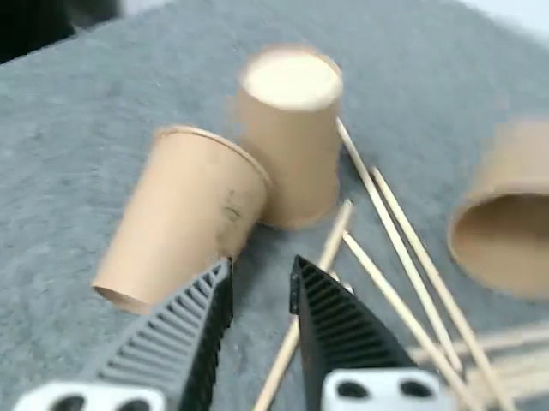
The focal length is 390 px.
The point at (511, 231) sits 239 mm from the camera.
The point at (244, 321) sits 196 mm from the camera.
The chopstick at (329, 243) sits 223 mm from the camera.
The point at (531, 251) sits 234 mm from the camera.
The point at (79, 392) sits 71 mm from the camera.
